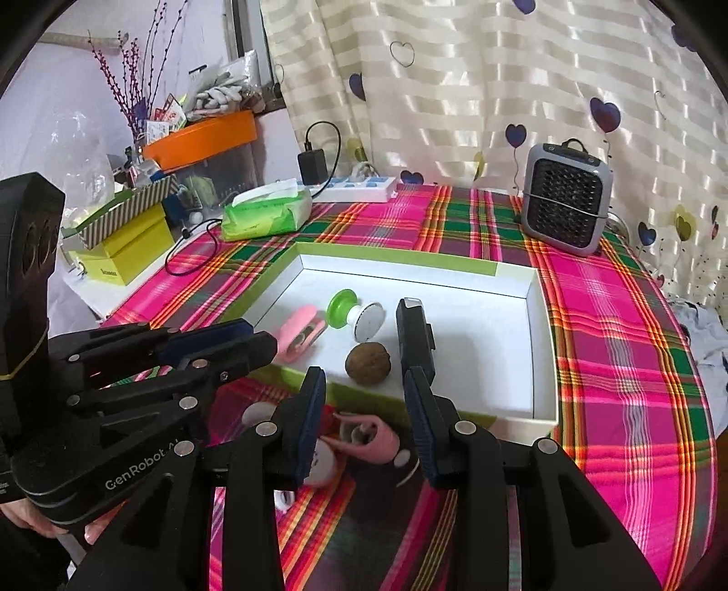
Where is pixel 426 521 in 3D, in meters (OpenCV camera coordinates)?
(0.035, 0.120, 0.117)

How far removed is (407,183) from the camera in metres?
0.528

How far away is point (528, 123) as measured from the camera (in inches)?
13.41

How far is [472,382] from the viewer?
0.183 meters

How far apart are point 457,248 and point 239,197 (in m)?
0.337

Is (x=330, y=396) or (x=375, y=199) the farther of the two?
(x=375, y=199)

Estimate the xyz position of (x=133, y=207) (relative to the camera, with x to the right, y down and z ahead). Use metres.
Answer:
(-0.400, -0.171, 0.343)

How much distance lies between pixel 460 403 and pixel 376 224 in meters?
0.288

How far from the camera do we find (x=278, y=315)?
0.258 meters

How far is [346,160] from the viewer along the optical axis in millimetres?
527

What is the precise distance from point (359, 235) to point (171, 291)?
0.908ft

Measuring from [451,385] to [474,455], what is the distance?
123mm

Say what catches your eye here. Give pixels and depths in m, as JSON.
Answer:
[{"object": "pink case", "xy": [300, 333], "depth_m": 0.210}, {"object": "pink clip", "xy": [369, 438], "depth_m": 0.139}, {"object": "brown walnut", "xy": [367, 363], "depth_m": 0.180}, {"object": "grey fan heater", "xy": [566, 204], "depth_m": 0.262}, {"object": "green tissue pack", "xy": [268, 212], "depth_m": 0.383}, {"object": "white power strip", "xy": [360, 186], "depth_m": 0.461}]

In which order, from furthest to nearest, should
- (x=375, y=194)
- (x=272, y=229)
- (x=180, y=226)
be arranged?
(x=180, y=226) > (x=375, y=194) > (x=272, y=229)

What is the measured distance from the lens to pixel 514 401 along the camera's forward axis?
0.540 ft

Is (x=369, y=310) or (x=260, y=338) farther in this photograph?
(x=369, y=310)

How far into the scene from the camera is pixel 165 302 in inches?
12.05

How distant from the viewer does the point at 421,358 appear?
0.173m
